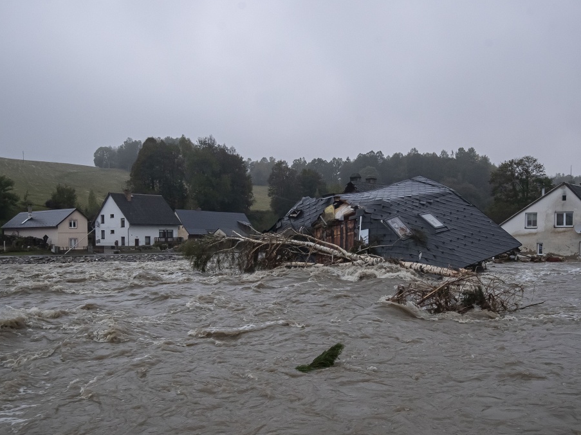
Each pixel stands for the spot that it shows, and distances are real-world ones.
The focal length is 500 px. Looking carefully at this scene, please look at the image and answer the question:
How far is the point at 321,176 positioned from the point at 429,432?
64.7 metres

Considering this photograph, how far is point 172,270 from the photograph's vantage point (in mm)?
20850

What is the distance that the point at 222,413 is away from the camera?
4.39 metres

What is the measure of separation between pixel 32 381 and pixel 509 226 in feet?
116

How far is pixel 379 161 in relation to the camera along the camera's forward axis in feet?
259

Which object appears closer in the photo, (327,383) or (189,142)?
(327,383)

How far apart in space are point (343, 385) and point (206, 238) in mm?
14010

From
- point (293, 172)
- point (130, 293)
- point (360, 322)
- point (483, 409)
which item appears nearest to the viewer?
point (483, 409)

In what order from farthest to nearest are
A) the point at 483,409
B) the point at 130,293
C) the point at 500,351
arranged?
the point at 130,293, the point at 500,351, the point at 483,409

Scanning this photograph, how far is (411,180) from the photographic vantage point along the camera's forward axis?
22.8m

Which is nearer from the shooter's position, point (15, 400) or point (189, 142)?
point (15, 400)

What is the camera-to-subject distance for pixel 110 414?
4.37m

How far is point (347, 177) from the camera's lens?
78319 mm

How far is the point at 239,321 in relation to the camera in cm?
852

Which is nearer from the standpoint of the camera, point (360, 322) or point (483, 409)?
point (483, 409)

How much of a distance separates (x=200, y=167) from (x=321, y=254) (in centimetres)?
5254

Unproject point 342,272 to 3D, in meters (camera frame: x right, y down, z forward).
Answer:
(1.48, 1.57, 14.29)

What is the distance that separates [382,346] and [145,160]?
6422 cm

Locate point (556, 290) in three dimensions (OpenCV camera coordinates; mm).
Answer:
(7091, 1943, 13581)

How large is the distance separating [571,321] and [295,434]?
6537 millimetres

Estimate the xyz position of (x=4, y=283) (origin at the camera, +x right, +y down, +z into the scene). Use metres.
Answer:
(-9.07, 2.11, 15.73)

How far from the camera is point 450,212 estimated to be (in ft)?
58.7

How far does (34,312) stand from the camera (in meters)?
8.83
